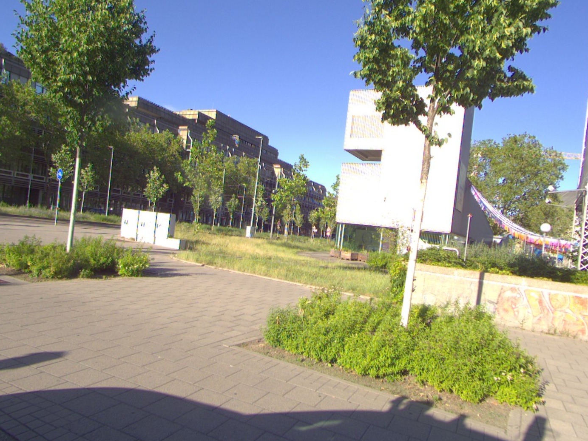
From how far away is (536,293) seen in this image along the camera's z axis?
7750mm

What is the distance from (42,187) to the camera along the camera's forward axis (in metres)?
67.4

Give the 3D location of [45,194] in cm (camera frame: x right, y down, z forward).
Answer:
(-4069, -400, 6919)

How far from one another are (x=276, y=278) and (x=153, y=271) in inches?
119

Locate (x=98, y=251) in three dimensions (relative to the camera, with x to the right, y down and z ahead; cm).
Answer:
(-398, 62, 854)

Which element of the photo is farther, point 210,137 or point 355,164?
point 355,164

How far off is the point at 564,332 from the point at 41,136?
75322 mm

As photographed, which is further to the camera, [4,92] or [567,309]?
[4,92]

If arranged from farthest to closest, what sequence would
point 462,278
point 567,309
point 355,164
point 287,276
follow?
point 355,164 → point 287,276 → point 462,278 → point 567,309

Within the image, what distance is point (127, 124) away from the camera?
9.44 m

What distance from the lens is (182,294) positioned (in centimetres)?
739

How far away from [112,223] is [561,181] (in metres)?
69.2

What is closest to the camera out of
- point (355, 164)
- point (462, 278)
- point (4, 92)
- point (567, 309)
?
point (567, 309)

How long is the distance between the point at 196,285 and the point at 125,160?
71.0m

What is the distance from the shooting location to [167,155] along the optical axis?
79.8m

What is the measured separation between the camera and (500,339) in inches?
169

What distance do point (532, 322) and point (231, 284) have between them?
5995 millimetres

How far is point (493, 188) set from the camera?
6975cm

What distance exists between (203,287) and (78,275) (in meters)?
2.36

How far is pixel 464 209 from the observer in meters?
35.6

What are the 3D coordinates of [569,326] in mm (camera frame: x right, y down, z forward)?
(4961, 1845, 7455)

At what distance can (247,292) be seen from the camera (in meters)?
8.27
